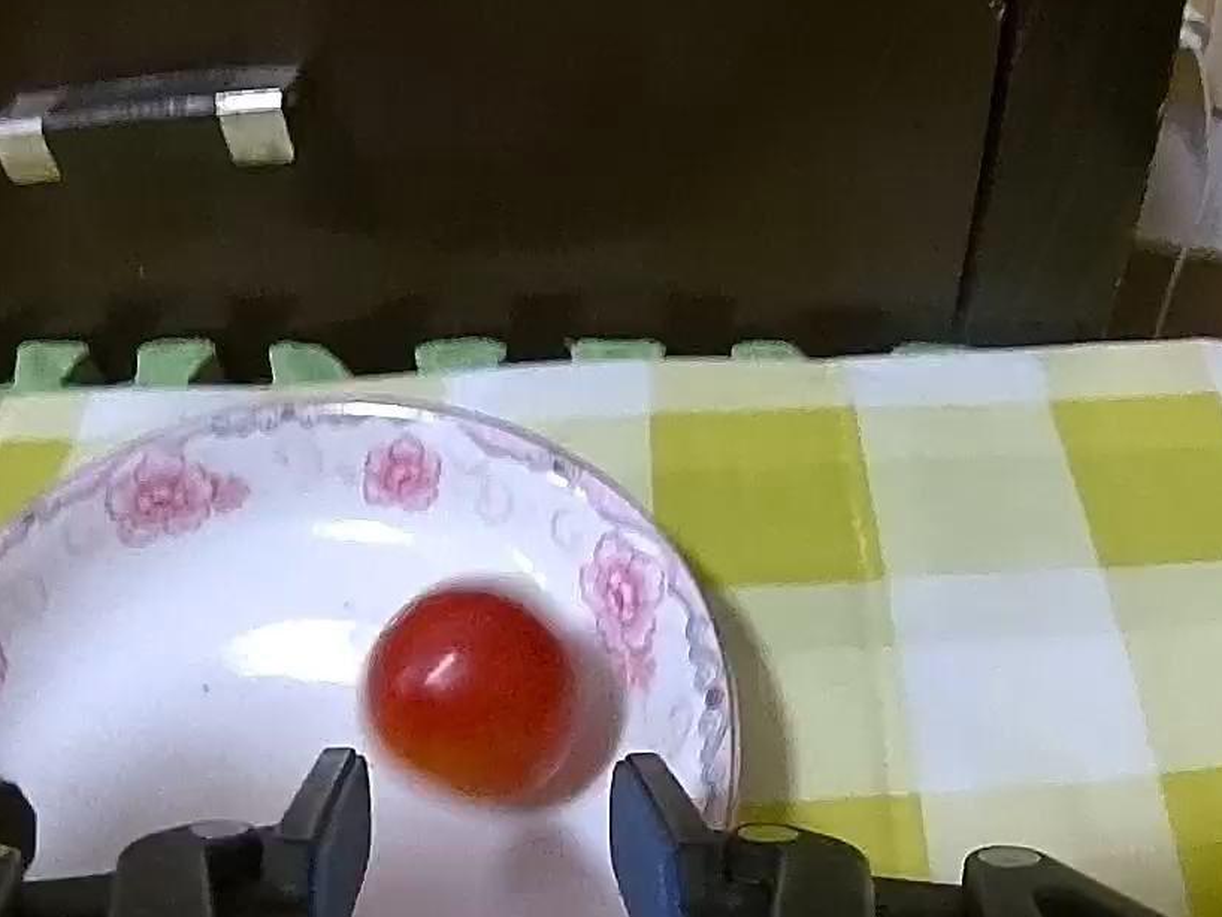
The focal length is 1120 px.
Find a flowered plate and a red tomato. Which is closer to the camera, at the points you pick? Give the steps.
Flowered plate: pixel (156, 645), depth ≈ 25.7 cm
Red tomato: pixel (471, 686), depth ≈ 20.3 cm
Comparison: 20.3 < 25.7
Closer: red tomato
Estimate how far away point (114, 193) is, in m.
0.311
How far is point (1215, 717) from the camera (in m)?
0.215
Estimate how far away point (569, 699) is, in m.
0.216
